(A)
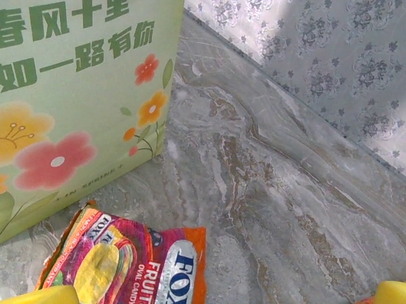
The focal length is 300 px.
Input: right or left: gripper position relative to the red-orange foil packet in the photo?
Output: right
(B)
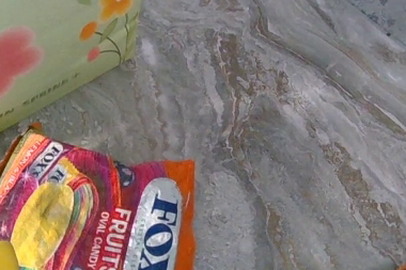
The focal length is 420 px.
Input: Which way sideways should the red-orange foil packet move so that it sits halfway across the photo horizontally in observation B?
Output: right
